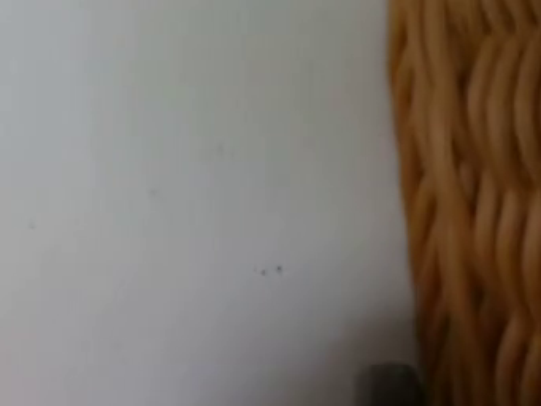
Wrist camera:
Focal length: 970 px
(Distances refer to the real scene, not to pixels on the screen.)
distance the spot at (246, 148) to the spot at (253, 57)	12 mm
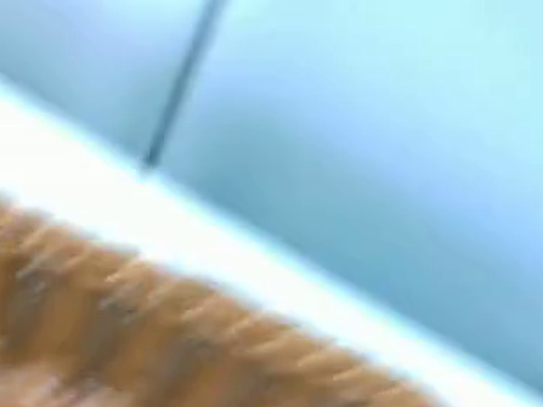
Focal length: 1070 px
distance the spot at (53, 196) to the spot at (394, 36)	157 mm
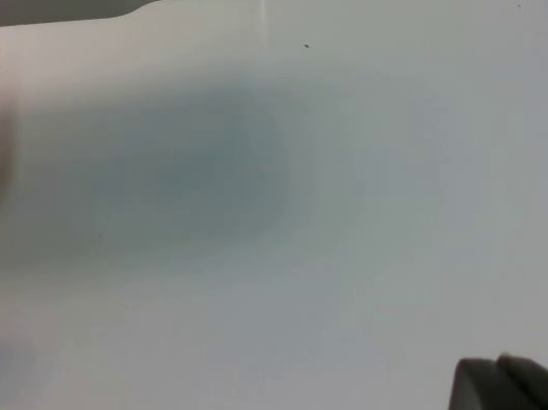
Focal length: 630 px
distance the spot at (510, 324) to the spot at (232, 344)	190 mm
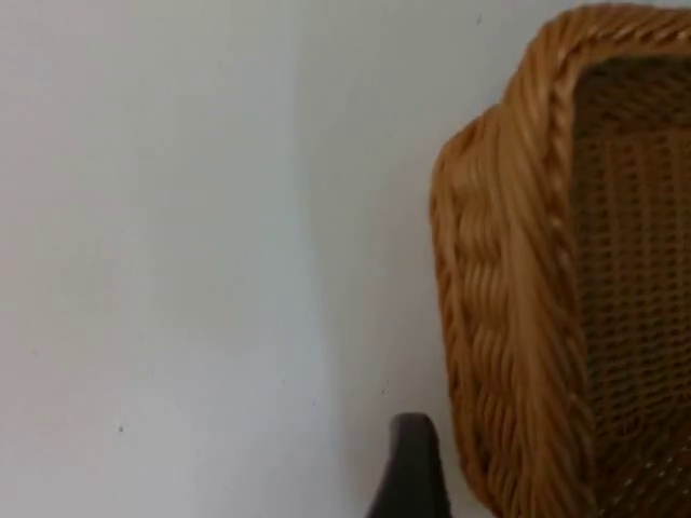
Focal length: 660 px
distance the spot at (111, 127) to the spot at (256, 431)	90 mm
